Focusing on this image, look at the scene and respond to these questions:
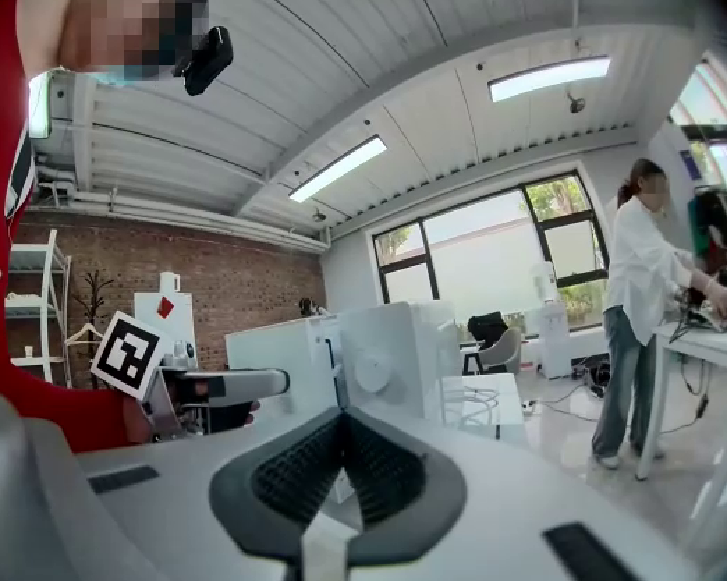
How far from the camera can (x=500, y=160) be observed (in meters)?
2.47

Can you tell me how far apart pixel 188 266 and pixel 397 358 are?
2924 millimetres

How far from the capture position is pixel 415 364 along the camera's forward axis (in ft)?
0.67

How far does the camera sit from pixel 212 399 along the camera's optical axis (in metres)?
0.15

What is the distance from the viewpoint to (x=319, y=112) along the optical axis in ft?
5.23

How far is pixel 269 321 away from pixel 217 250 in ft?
4.16

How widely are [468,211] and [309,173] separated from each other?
2.38 m

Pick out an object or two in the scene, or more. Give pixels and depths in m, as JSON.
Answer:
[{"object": "microwave", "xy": [385, 357], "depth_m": 0.220}]

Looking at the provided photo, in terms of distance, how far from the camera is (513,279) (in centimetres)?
270.5

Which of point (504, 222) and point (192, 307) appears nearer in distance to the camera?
point (192, 307)

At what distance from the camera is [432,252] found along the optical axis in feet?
10.87

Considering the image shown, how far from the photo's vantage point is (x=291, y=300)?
3.38 m

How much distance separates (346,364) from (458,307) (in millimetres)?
3190

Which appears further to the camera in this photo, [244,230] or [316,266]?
[316,266]

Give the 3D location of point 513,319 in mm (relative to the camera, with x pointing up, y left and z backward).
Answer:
(-387, -2147, -2699)

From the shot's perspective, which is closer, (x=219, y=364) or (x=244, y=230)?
(x=219, y=364)

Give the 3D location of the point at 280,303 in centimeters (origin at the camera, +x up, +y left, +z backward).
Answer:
(-19.1, 131.4, -318.9)

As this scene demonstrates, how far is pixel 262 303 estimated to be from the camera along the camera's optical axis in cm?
292.5
